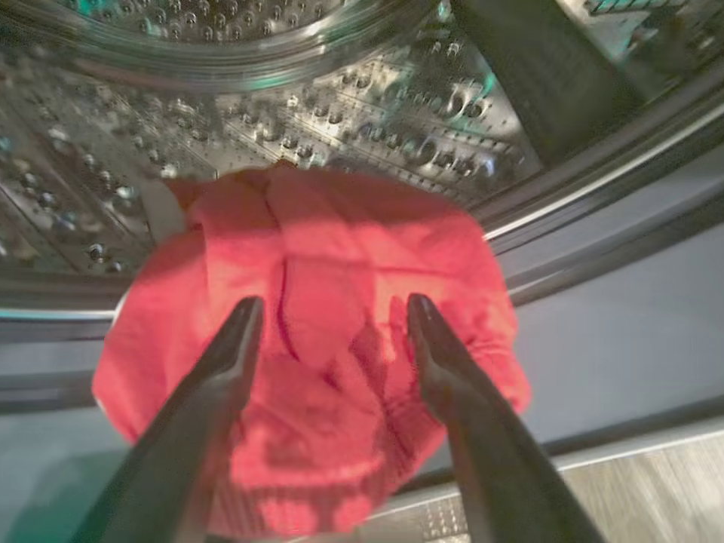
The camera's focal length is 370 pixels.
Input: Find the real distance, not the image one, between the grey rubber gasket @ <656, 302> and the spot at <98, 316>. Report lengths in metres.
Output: About 0.199 metres apart.
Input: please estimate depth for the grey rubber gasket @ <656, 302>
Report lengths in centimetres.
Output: Around 12.9 centimetres.
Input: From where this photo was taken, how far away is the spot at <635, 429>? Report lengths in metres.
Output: I'd say 0.125 metres.
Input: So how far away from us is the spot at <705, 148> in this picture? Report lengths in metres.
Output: The spot at <705, 148> sits about 0.133 metres away.
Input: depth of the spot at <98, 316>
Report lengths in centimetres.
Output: That's 13.3 centimetres.
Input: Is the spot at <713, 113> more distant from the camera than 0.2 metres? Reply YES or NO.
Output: NO
